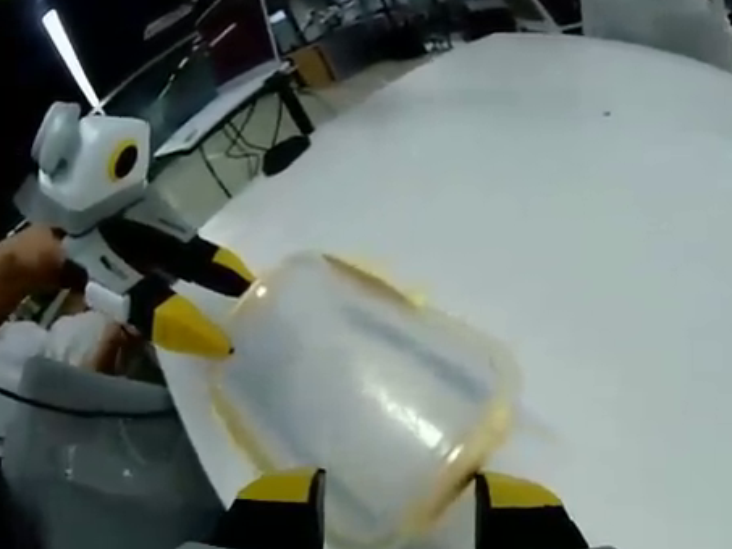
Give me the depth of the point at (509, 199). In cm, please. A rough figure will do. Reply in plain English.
From the lens, the point at (509, 199) is about 29 centimeters away.
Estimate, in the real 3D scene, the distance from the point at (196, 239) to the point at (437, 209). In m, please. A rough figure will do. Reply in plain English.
The distance separating the point at (196, 239) and the point at (437, 209) is roughly 0.21 meters.
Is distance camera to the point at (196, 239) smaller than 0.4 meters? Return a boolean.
true
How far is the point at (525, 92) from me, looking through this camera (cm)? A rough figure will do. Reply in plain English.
In this image, the depth of the point at (525, 92) is roughly 44 centimeters.
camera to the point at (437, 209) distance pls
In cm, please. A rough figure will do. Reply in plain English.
The estimated depth of the point at (437, 209) from the camera is 32 centimeters.
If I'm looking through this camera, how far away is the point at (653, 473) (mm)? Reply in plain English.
The depth of the point at (653, 473) is 108 millimeters.
